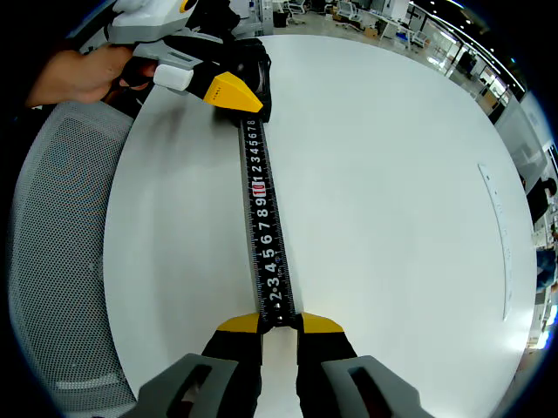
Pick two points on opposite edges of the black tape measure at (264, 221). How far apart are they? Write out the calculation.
Physical size ≈ 2.2 cm
Opposite edges: (247, 224), (279, 219)
Size in the image = √((279 − 247)² + (224 − 219)²) = 32 px
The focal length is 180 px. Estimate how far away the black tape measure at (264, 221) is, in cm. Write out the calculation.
Depth = focal length × physical size / size in the image = 180 × 2.2 / 32 = 12.4 cm
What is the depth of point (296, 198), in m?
0.150
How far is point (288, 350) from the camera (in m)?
0.117
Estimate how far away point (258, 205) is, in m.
0.128
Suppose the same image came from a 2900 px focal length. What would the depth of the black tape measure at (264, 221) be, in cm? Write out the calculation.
Depth = focal length × physical size / size in the image = 2900 × 2.2 / 32 = 199.4 cm
